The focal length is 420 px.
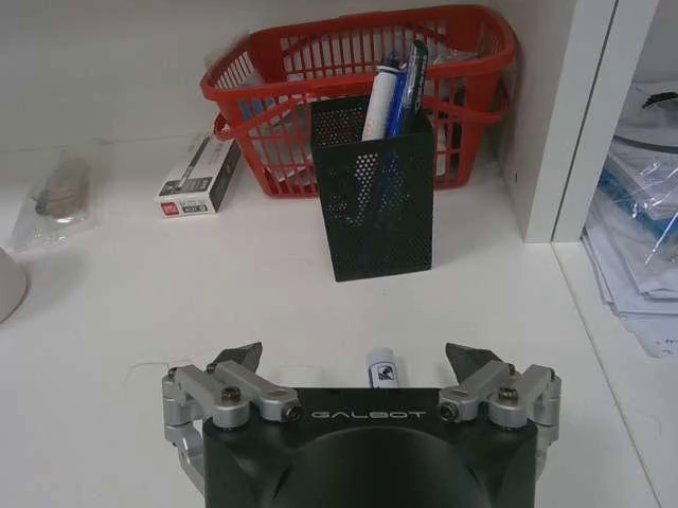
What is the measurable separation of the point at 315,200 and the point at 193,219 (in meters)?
0.119

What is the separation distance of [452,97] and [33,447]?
0.359 meters

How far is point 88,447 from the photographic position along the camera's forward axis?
9.46 inches

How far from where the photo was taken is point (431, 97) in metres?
0.298

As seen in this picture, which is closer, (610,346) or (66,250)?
(610,346)

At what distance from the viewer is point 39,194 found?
0.449 meters

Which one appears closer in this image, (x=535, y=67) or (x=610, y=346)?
(x=610, y=346)

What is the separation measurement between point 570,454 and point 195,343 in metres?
0.230

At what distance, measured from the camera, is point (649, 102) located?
37.7 centimetres

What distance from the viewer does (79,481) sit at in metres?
0.226

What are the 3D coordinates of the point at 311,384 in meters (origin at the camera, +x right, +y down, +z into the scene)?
(-0.013, 0.076, 0.249)

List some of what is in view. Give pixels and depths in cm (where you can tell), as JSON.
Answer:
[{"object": "small box", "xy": [199, 175], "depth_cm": 41.5}, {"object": "black mesh pen holder", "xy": [373, 202]}, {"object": "red basket", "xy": [360, 74]}]

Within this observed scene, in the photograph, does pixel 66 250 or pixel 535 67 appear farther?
pixel 66 250

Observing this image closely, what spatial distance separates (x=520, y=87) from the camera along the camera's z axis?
309 millimetres

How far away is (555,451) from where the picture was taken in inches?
8.01

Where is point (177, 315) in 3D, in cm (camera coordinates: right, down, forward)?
(-11.6, 4.3, 30.8)

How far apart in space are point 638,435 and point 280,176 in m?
0.311

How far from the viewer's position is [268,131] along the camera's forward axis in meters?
0.341
